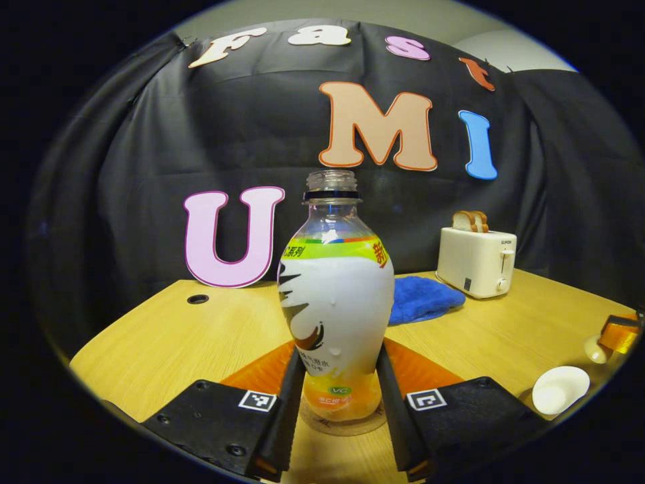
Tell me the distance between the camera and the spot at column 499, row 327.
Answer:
24.4 cm
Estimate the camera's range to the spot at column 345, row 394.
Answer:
10.3 cm
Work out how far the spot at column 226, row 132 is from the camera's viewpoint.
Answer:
49.2 cm
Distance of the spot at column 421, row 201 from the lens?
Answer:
56.4 cm
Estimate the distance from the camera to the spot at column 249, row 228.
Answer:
53.8 cm
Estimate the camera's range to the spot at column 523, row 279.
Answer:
43.8 cm
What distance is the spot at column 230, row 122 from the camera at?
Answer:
48.6 cm
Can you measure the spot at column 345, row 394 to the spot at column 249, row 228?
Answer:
50.2 cm
